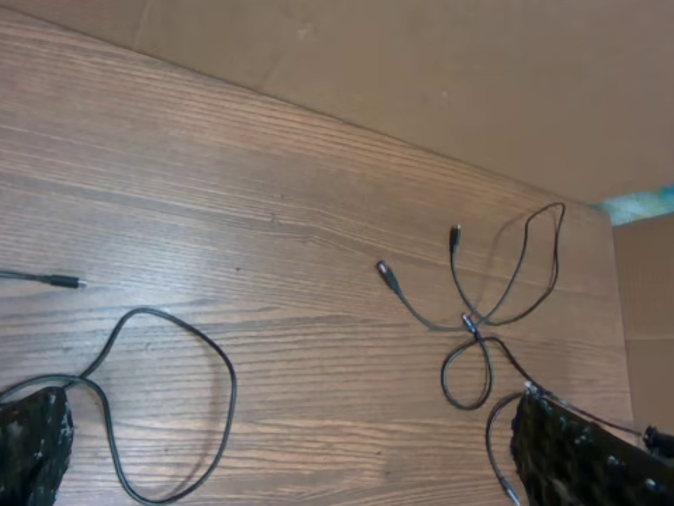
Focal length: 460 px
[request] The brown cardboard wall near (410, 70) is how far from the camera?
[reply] approximately 51.6 centimeters
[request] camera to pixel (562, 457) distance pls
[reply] approximately 8.2 centimeters
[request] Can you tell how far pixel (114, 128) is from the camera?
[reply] approximately 44.9 centimeters
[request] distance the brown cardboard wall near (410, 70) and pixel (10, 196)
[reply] approximately 42.5 centimeters
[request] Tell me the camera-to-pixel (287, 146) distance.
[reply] approximately 55.7 centimeters
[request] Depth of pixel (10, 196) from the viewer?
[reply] approximately 38.7 centimeters
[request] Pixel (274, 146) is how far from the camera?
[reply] approximately 54.7 centimeters
